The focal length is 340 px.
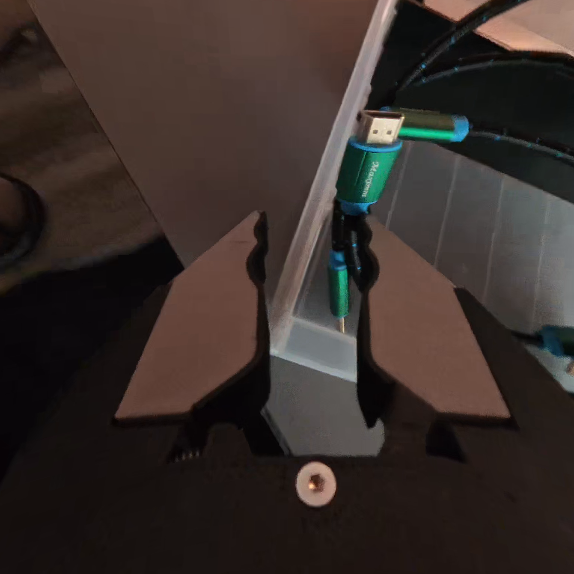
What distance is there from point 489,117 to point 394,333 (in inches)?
6.29

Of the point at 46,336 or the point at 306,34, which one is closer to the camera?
the point at 306,34

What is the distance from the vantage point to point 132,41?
0.193 m

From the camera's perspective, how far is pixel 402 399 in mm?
69

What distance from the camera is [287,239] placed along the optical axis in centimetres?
19.2

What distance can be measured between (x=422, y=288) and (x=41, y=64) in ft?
4.173

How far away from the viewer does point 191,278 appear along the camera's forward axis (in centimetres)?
9.9

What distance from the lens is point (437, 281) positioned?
9.3cm

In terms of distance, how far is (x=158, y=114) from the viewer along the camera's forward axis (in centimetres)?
19.1

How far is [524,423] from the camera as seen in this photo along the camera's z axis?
6.2cm

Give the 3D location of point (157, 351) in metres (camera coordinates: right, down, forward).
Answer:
(-0.027, 0.013, 0.079)

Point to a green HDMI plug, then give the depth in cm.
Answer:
(370, 165), 11.5 cm

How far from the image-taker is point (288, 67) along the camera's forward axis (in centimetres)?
20.3

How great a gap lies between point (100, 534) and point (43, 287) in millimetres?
302

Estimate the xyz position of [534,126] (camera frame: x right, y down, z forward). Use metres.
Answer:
(0.132, -0.086, 0.164)

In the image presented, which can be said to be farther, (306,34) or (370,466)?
(306,34)

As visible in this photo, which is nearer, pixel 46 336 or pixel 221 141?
pixel 221 141

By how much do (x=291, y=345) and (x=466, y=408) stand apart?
0.091m
